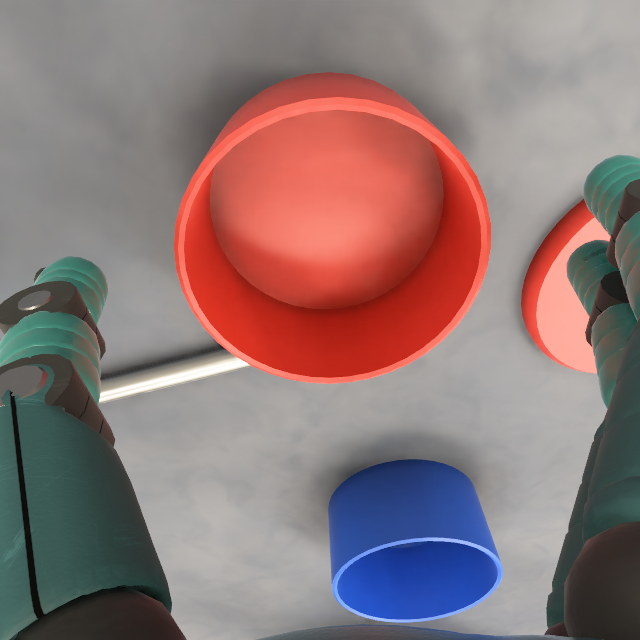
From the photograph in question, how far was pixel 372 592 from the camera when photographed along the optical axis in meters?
0.304

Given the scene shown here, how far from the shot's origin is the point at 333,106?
0.389 ft

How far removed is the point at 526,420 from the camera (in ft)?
0.866

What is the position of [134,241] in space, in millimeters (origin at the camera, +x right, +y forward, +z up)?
(-78, 193, 33)

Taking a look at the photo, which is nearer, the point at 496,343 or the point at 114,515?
the point at 114,515

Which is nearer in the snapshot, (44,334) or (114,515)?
(114,515)

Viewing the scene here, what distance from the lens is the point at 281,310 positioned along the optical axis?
0.203 m

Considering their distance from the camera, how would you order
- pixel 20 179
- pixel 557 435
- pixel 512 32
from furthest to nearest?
pixel 557 435, pixel 20 179, pixel 512 32

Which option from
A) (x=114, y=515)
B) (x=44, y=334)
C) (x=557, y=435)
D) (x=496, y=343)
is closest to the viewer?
(x=114, y=515)

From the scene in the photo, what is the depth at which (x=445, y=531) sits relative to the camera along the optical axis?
0.244 meters

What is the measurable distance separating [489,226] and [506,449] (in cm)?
18.6

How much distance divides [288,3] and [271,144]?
44mm

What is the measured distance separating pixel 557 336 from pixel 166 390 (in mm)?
198

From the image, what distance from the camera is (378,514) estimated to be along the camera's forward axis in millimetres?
257

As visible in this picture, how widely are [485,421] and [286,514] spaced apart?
0.147 meters

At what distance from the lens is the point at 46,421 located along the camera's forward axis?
0.073 meters

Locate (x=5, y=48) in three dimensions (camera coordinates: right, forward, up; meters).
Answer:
(-0.105, 0.152, 0.090)

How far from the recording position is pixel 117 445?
0.266 meters

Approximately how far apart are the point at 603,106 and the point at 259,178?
130 mm

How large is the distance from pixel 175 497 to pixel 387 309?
0.198 meters

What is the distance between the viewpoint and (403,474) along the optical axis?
272mm

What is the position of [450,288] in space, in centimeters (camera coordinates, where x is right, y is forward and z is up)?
(4.8, 16.8, 1.2)

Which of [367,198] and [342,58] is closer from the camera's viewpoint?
[342,58]
